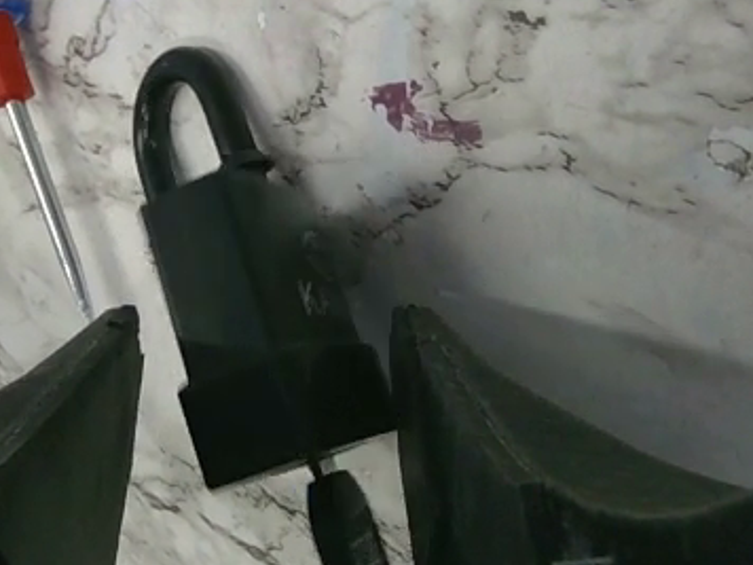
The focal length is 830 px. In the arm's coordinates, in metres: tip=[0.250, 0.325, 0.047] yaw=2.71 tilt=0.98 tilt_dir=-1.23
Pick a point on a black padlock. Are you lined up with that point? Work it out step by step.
Black padlock: at (284, 388)
Spot straight below the gripper: (270, 328)
Offset right in the picture ~ 0.008 m
Offset up in the picture ~ -0.007 m
Picture right, in the arm's axes = (cos(yaw), sin(yaw)) = (cos(2.71), sin(2.71)) = (-0.908, 0.418)
Picture up, in the arm's axes = (-sin(yaw), cos(yaw)) = (-0.418, -0.908)
Move = offset right * picture right + offset up * picture up = 0.008 * (-0.908, 0.418) + (-0.007) * (-0.418, -0.908) = (-0.004, 0.010) m
Goal = tip + move = (0.250, 0.325) + (-0.004, 0.010) = (0.246, 0.335) m
Length of the move = sqrt((-0.004)**2 + 0.010**2) = 0.011 m
Lined up (within 0.02 m)? 0.011 < 0.02, so yes
